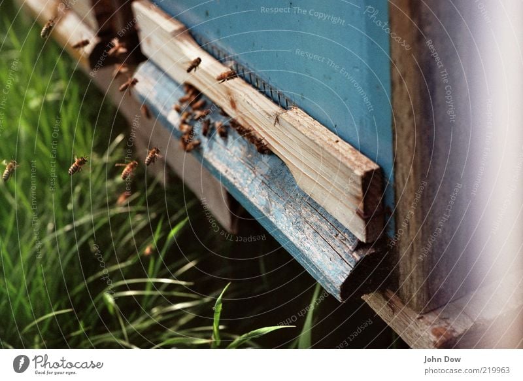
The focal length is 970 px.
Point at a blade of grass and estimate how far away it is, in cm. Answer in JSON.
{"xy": [255, 335], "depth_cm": 102.2}
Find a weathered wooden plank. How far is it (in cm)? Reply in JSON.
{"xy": [264, 191], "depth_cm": 104.6}
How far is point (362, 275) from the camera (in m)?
0.949
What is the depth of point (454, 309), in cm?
96.5
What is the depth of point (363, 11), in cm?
85.0
